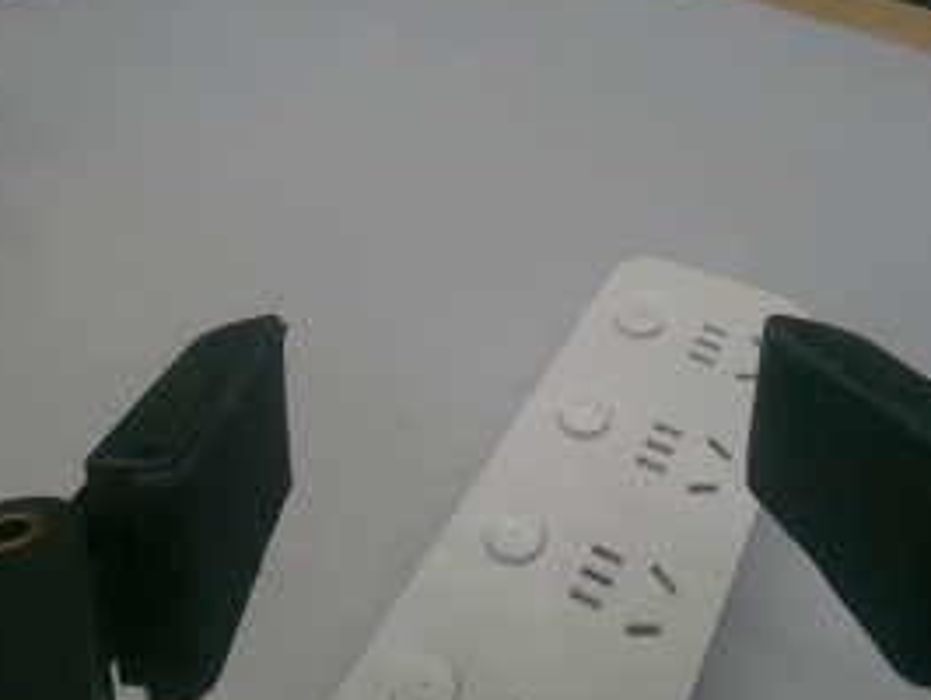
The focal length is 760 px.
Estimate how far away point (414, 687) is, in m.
0.164
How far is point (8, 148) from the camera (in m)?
0.390
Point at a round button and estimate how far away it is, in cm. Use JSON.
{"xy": [425, 680], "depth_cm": 16.5}
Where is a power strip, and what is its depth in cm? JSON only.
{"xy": [544, 638], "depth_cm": 17.2}
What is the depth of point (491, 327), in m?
0.284
